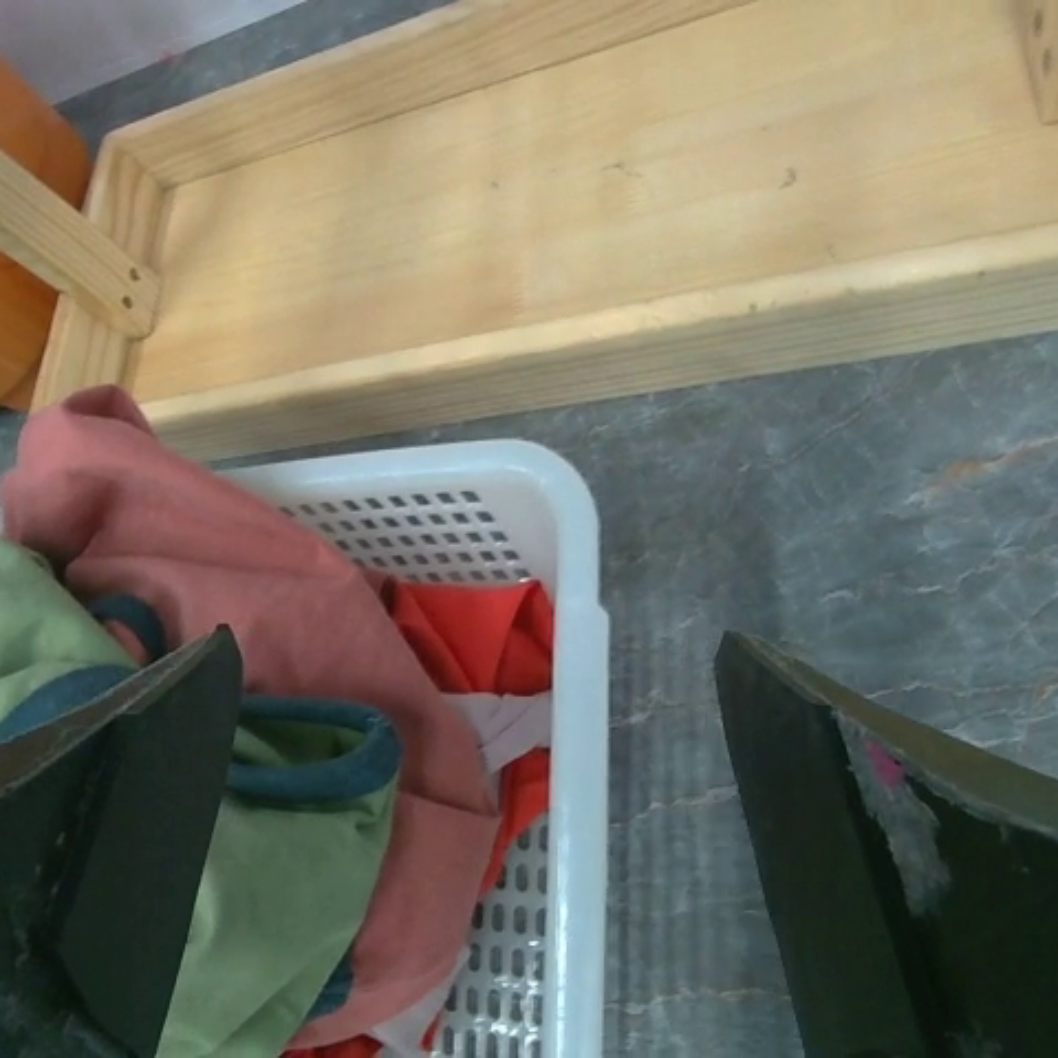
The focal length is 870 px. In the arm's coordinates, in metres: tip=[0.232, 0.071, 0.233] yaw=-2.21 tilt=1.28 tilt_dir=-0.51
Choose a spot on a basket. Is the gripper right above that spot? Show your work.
Basket: pixel (486, 512)
Spot straight below the gripper: (724, 776)
Error right in the picture ≈ -0.064 m
Error up in the picture ≈ 0.093 m
Picture right, in the arm's axes = (cos(yaw), sin(yaw)) = (cos(-2.21), sin(-2.21)) = (-0.597, -0.803)
Picture up, in the arm's axes = (-sin(yaw), cos(yaw)) = (0.803, -0.597)
Move = error right * picture right + error up * picture up = -0.064 * (-0.597, -0.803) + 0.093 * (0.803, -0.597) = (0.113, -0.004) m
Target = tip + move = (0.232, 0.071) + (0.113, -0.004) = (0.345, 0.067) m
Length of the move = sqrt(0.113^2 + (-0.004)^2) = 0.113 m
Lined up (within 0.02 m)? 0.113 >= 0.02, so no
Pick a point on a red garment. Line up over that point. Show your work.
Red garment: pixel (133, 519)
Spot straight below the gripper: (724, 776)
Error right in the picture ≈ -0.187 m
Error up in the picture ≈ 0.093 m
Picture right, in the arm's axes = (cos(yaw), sin(yaw)) = (cos(-2.21), sin(-2.21)) = (-0.597, -0.803)
Picture up, in the arm's axes = (-sin(yaw), cos(yaw)) = (0.803, -0.597)
Move = error right * picture right + error up * picture up = -0.187 * (-0.597, -0.803) + 0.093 * (0.803, -0.597) = (0.186, 0.095) m
Target = tip + move = (0.232, 0.071) + (0.186, 0.095) = (0.418, 0.166) m
Length of the move = sqrt(0.186^2 + 0.095^2) = 0.209 m
Already lined up (within 0.02 m)? 0.209 >= 0.02, so no
